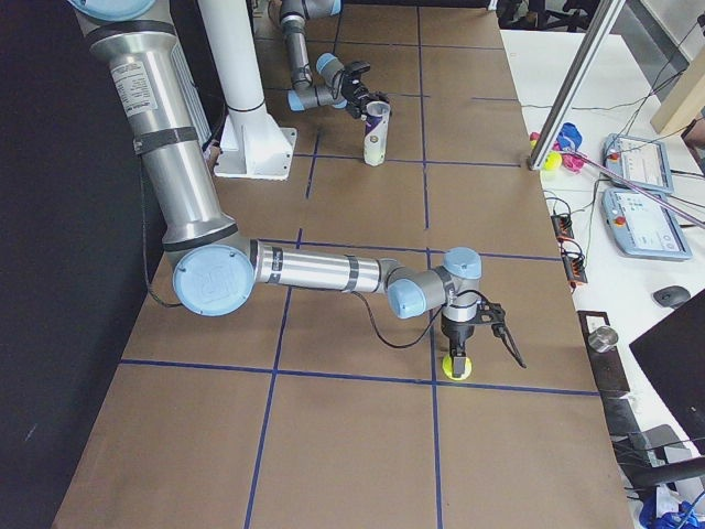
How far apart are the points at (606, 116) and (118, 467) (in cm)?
216.6
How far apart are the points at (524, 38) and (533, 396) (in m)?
1.991
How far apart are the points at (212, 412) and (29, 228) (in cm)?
55.0
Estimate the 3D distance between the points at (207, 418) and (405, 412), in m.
0.470
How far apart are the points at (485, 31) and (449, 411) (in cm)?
188.3
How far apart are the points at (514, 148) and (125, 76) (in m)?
1.339
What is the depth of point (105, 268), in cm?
109.3
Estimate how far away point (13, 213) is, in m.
0.761
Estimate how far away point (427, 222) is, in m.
1.307
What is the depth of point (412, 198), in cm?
136.1
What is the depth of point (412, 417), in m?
0.961
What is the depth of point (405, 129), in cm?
157.7
